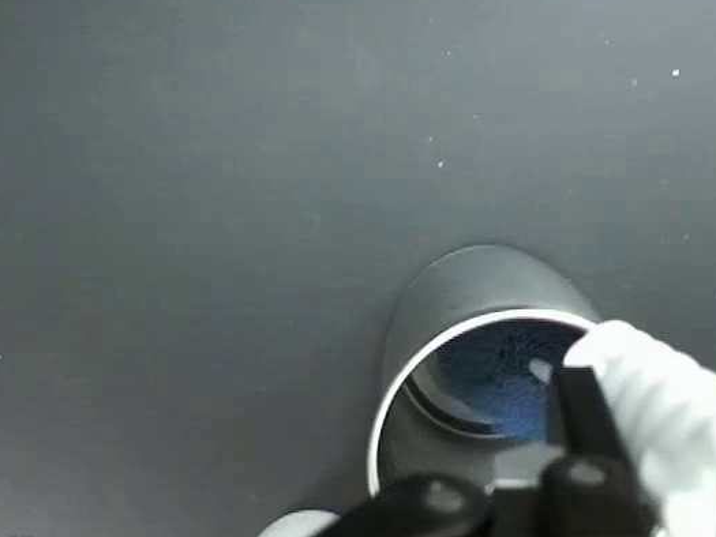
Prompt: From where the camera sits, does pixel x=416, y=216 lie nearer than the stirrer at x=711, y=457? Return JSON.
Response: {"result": false}

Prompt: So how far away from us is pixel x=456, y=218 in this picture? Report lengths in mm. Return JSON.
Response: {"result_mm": 495}

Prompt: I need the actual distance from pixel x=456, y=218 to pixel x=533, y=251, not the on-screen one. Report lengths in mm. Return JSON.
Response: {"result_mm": 42}

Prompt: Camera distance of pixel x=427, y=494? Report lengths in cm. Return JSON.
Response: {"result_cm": 11.8}

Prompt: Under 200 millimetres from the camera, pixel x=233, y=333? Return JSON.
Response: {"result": false}

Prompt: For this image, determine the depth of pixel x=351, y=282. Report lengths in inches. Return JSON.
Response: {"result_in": 19.8}

